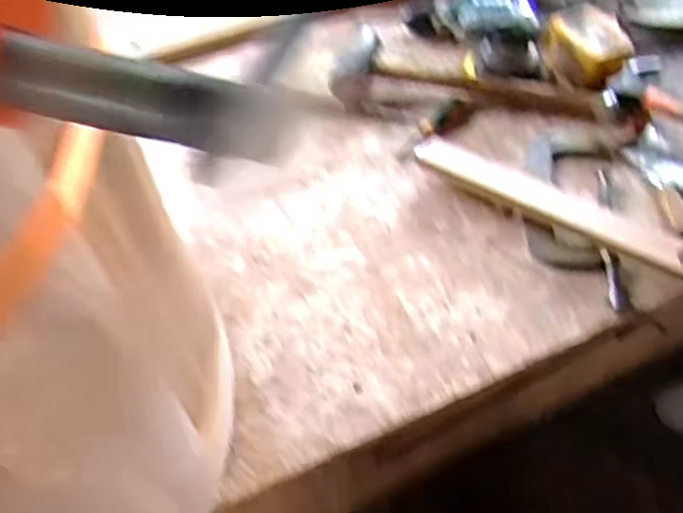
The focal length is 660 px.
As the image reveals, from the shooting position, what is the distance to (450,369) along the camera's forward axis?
2.257ft

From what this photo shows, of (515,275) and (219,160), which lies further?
(219,160)

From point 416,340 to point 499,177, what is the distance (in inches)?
9.39

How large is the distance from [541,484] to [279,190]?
2.973 feet

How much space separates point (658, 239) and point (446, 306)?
0.244m

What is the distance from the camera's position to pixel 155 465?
1.592 feet

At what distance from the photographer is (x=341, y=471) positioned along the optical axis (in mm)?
1202

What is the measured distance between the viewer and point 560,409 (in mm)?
1398

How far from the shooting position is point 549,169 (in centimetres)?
82.0

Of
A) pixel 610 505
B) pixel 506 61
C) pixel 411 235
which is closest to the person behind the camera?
pixel 411 235

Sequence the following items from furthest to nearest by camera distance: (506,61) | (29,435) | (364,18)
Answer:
1. (364,18)
2. (506,61)
3. (29,435)

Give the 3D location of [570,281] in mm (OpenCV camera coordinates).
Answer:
(251, 27, 729)

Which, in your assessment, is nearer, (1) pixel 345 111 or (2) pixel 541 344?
(2) pixel 541 344

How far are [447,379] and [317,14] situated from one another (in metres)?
0.617

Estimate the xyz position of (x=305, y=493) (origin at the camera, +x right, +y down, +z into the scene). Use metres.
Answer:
(-0.065, 0.422, 1.184)

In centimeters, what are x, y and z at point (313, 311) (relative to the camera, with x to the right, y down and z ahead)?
(-3.1, 6.2, 74.6)

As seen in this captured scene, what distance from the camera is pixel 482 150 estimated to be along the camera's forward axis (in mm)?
858

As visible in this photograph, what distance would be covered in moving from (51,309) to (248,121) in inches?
22.82

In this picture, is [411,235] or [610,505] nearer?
[411,235]

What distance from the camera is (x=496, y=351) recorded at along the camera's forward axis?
70.6 cm

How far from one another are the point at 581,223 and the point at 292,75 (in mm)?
433

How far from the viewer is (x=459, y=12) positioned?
0.891m

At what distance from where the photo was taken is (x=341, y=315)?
74.0 centimetres
